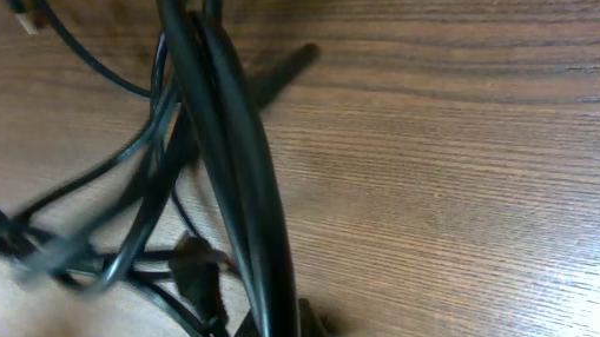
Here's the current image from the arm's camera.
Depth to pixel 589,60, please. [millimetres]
136 millimeters
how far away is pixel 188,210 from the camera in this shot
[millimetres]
236 millimeters
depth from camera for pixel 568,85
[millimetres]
140 millimeters
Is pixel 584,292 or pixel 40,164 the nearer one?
pixel 584,292
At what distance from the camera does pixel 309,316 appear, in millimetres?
80 millimeters
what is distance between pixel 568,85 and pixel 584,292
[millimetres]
85 millimeters
